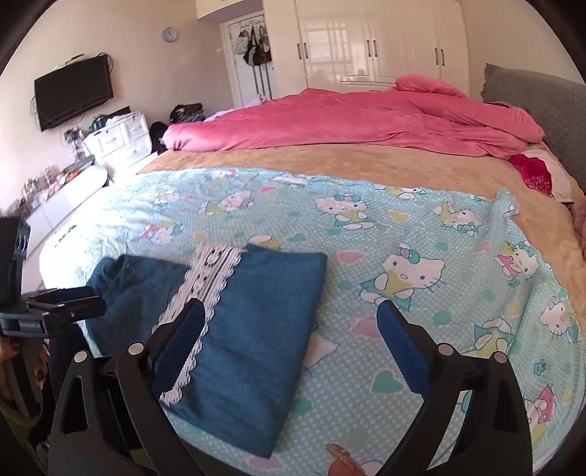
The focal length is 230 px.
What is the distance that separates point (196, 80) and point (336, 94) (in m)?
2.34

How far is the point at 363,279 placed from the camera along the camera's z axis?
0.871ft

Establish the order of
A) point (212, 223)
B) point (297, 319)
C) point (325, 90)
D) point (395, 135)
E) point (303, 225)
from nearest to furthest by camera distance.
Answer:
1. point (297, 319)
2. point (303, 225)
3. point (212, 223)
4. point (395, 135)
5. point (325, 90)

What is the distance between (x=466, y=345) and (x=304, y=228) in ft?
0.94

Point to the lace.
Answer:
(205,289)

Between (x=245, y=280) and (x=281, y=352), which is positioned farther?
(x=245, y=280)

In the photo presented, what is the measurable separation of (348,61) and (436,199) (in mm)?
2500

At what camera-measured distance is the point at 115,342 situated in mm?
204

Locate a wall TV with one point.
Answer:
(73, 92)

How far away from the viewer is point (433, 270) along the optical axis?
0.828ft

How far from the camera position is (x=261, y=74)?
2683 mm

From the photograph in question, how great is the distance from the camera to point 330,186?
1.500 feet

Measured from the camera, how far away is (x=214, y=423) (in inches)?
5.72

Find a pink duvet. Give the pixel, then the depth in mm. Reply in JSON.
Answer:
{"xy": [348, 121], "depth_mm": 690}

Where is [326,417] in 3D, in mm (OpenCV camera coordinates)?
(30, 149, 145)

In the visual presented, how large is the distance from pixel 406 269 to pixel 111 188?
111.4 centimetres

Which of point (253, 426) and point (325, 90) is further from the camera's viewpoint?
point (325, 90)

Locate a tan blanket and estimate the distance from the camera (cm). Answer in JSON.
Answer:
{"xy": [330, 161], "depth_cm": 57.7}

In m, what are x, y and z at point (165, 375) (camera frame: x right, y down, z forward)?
(-0.046, 0.049, 0.062)

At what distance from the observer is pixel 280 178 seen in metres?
0.51

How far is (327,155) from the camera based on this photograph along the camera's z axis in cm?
62.3
